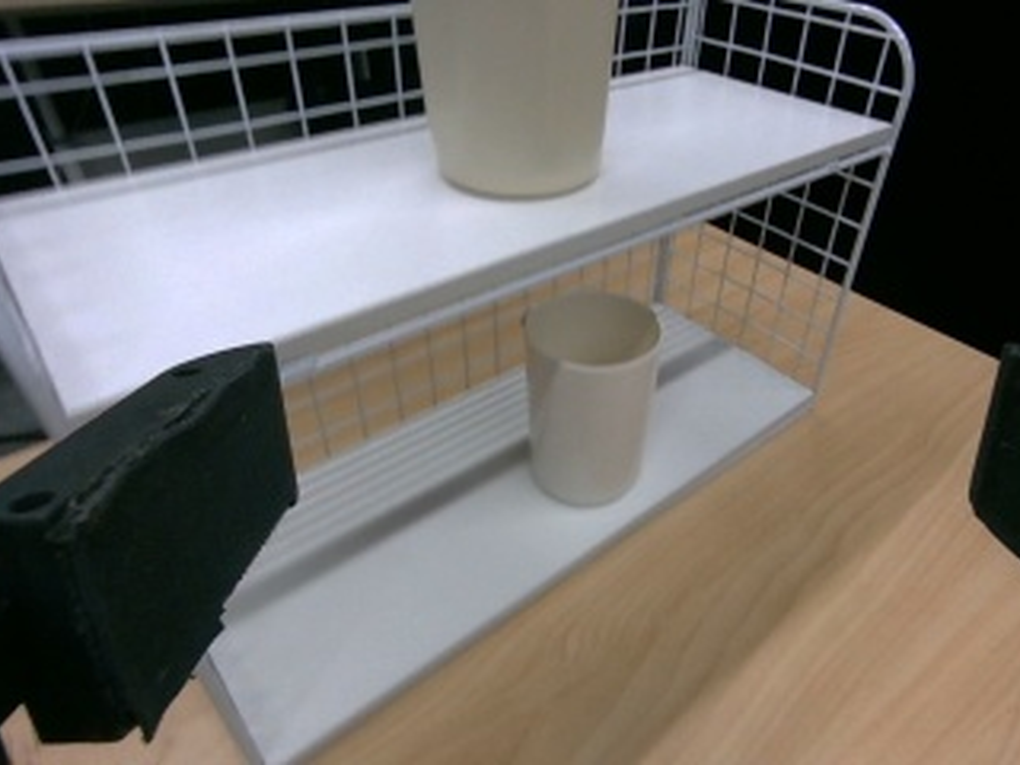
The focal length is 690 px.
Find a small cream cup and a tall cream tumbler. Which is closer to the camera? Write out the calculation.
Small cream cup: at (594, 396), depth: about 33.7 cm
Tall cream tumbler: at (517, 97), depth: about 24.2 cm
Comparison: 24.2 < 33.7
Closer: tall cream tumbler
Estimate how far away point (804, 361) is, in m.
0.539
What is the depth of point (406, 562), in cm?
35.9
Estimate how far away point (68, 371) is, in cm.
18.6
